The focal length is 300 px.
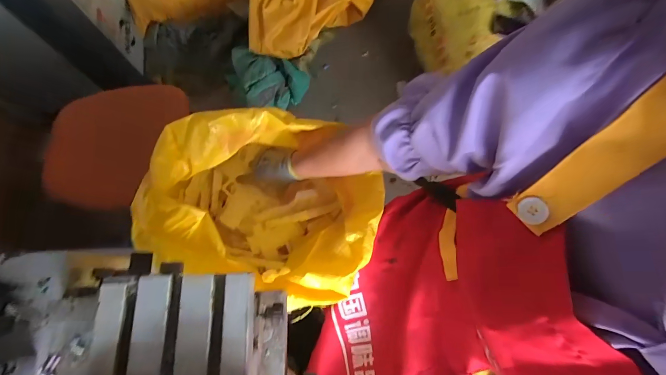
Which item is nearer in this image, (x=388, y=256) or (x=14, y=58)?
(x=388, y=256)

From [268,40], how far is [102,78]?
592 mm

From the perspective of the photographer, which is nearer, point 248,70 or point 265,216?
point 265,216

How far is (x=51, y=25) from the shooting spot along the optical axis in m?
0.835

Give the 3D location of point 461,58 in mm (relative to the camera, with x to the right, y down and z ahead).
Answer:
(459, -461, 1060)

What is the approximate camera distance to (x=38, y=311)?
0.991ft

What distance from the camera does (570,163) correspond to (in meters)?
0.188

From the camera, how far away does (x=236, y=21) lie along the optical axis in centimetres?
131.0

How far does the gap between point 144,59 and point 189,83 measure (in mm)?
195

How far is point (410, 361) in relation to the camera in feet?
1.421

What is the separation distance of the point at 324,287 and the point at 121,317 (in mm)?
261

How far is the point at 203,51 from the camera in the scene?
52.59 inches

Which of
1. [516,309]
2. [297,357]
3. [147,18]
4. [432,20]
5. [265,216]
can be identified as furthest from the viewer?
[147,18]

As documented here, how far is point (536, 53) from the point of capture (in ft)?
0.564

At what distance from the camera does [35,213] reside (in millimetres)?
718

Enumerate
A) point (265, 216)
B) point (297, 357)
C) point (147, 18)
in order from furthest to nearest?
point (147, 18)
point (297, 357)
point (265, 216)

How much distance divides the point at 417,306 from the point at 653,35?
389 mm

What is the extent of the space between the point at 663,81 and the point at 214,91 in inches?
61.70

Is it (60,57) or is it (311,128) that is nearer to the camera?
(311,128)

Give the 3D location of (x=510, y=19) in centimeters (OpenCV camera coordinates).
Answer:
(59.8, -56.6, 99.4)

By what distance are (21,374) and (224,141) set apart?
0.346 meters

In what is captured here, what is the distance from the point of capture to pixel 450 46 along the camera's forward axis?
1076 millimetres

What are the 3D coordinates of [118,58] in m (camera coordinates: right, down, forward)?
(-0.753, -0.453, 1.037)
